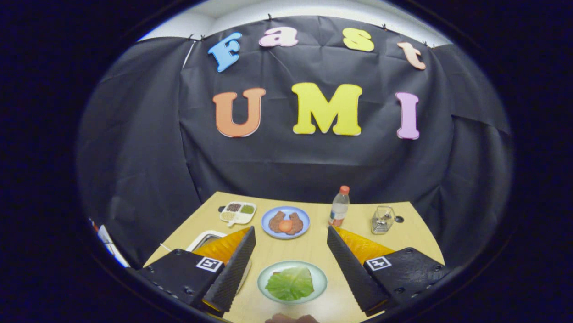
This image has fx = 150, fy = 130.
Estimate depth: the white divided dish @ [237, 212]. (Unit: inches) 24.7 inches
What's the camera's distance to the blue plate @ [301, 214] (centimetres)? 61.8 centimetres
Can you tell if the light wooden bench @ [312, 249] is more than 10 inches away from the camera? Yes
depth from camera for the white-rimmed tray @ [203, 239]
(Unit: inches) 12.1 inches
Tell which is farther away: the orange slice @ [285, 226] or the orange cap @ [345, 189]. The orange slice
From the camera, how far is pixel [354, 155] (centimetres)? 74.2 centimetres
